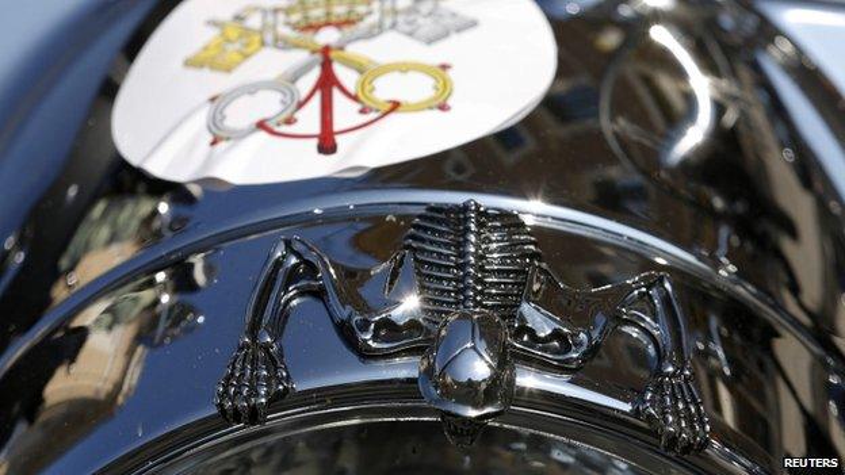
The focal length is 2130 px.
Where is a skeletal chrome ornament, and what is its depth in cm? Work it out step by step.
Pixel: (467, 322)
Edges: (252, 306), (683, 343)
Size in the image = sqrt((683 - 252)^2 + (343 - 306)^2) = 433 px
Physical size: about 9.2 cm
Distance from the camera = focal length * physical size / size in the image = 2130 * 9.2 / 433 = 45.3 cm
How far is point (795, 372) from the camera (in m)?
0.46
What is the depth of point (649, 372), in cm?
44.9
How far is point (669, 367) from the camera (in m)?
0.45
